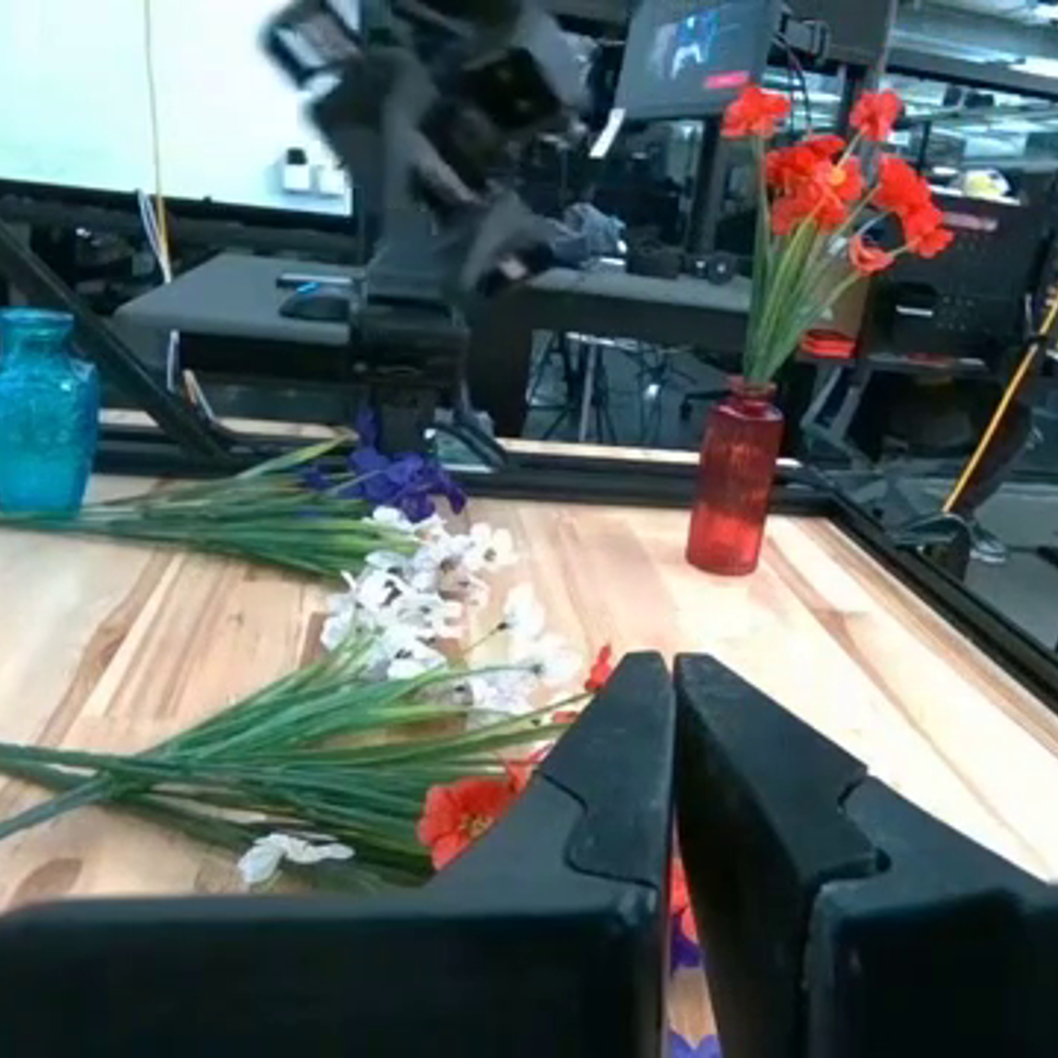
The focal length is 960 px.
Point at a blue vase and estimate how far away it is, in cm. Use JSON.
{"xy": [33, 392], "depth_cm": 56.3}
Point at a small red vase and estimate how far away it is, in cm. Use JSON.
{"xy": [745, 421], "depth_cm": 62.9}
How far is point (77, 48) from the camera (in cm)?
280.1
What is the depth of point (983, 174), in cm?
234.7
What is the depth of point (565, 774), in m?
0.07
